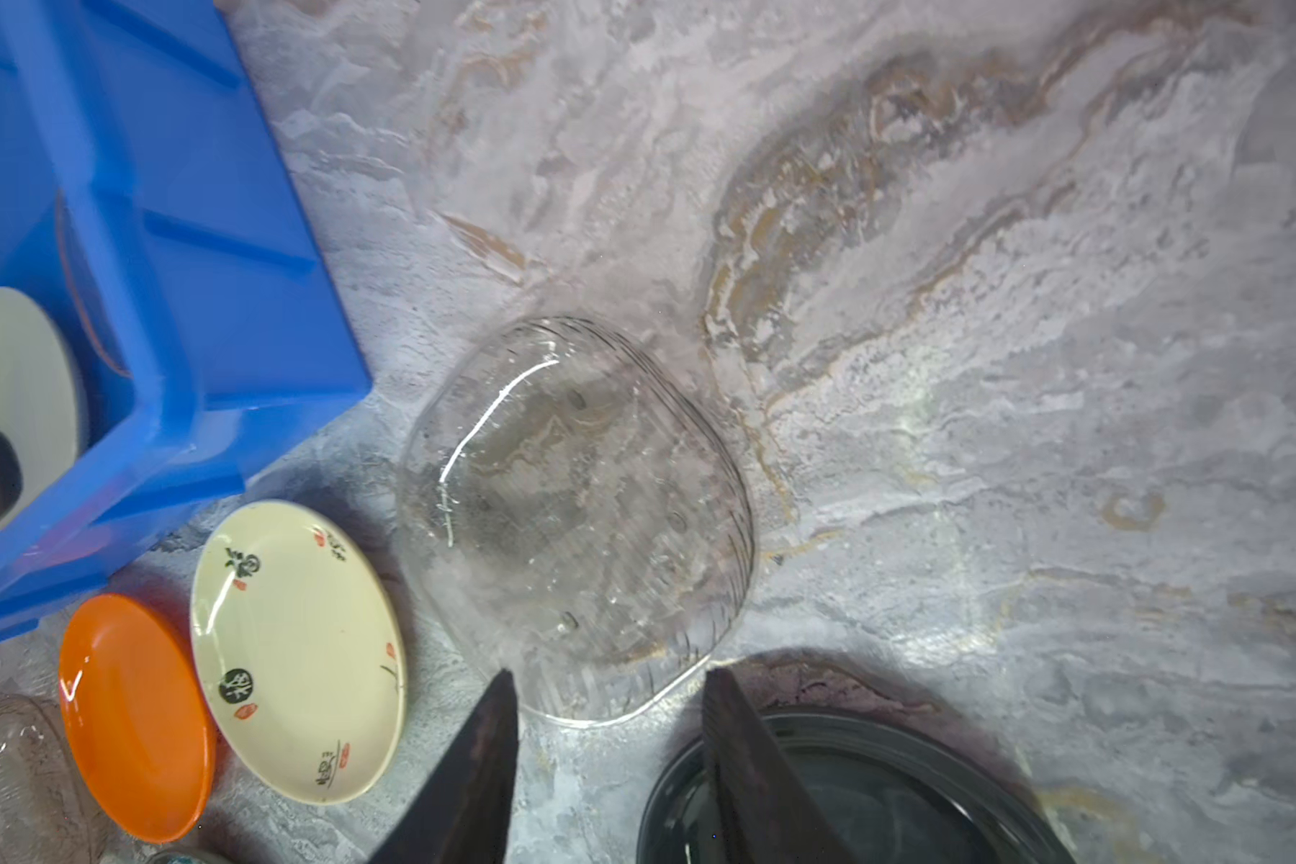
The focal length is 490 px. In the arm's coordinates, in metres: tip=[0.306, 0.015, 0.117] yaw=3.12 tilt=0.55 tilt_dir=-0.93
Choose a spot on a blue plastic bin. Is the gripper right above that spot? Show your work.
Blue plastic bin: at (93, 103)
Going straight down, the gripper lands at: (695, 544)
Error right in the image ≈ -0.173 m
Error up in the image ≈ 0.141 m
Image right, in the arm's axes = (cos(yaw), sin(yaw)) = (cos(3.12), sin(3.12)) = (-1.000, 0.022)
Image up, in the arm's axes = (-sin(yaw), cos(yaw)) = (-0.022, -1.000)
Move = error right × image right + error up × image up = -0.173 × (-1.000, 0.022) + 0.141 × (-0.022, -1.000) = (0.170, -0.145) m
Target = tip + move = (0.306, 0.015) + (0.170, -0.145) = (0.476, -0.130) m
Length of the move = √(0.170² + (-0.145)²) = 0.223 m
Lined up (within 0.02 m)? 0.223 ≥ 0.02, so no
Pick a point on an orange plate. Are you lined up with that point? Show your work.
Orange plate: at (141, 730)
Going straight down, the gripper lands at: (695, 544)
Error right in the image ≈ -0.367 m
Error up in the image ≈ -0.150 m
Image right, in the arm's axes = (cos(yaw), sin(yaw)) = (cos(3.12), sin(3.12)) = (-1.000, 0.022)
Image up, in the arm's axes = (-sin(yaw), cos(yaw)) = (-0.022, -1.000)
Move = error right × image right + error up × image up = -0.367 × (-1.000, 0.022) + (-0.150) × (-0.022, -1.000) = (0.370, 0.142) m
Target = tip + move = (0.306, 0.015) + (0.370, 0.142) = (0.676, 0.157) m
Length of the move = √(0.370² + 0.142²) = 0.396 m
Lined up (within 0.02 m)? 0.396 ≥ 0.02, so no
